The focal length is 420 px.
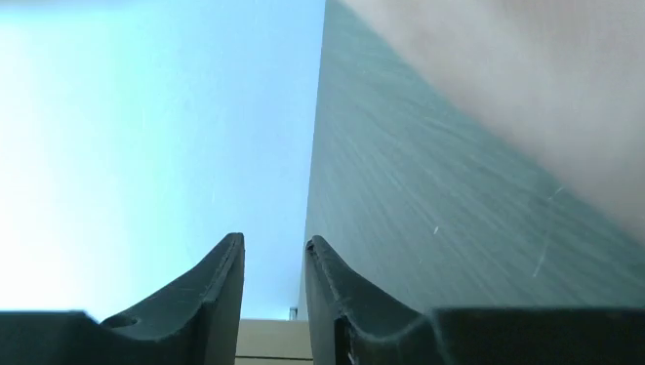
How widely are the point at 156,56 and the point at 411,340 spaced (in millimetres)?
731

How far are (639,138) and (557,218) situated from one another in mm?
36

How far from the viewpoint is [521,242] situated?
0.160 metres

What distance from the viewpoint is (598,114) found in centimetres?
12.9

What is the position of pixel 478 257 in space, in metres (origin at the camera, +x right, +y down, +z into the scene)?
(0.067, 0.032, 0.188)

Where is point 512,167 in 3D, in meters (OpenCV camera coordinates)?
(0.072, -0.006, 0.168)

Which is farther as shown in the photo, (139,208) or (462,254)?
(139,208)

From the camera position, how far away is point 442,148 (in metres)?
0.226

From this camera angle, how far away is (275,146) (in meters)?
0.770

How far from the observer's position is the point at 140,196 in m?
0.763

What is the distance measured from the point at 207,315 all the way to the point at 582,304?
4.48 inches

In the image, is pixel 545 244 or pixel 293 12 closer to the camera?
pixel 545 244

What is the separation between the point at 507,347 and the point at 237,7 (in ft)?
2.361

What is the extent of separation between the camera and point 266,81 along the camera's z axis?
0.723 m

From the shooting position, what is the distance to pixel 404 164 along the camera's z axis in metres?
0.281

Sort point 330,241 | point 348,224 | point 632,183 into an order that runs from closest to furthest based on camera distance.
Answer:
point 632,183 → point 348,224 → point 330,241

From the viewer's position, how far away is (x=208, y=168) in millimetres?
764

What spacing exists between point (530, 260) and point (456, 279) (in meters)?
0.056

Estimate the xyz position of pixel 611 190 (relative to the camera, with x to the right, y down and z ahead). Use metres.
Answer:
(0.079, 0.002, 0.124)

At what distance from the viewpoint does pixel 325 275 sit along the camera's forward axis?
100 mm

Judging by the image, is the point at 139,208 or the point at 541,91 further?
the point at 139,208

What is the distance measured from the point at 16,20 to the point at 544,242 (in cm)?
78.0

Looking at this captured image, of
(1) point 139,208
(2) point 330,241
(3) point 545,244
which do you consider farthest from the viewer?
(1) point 139,208
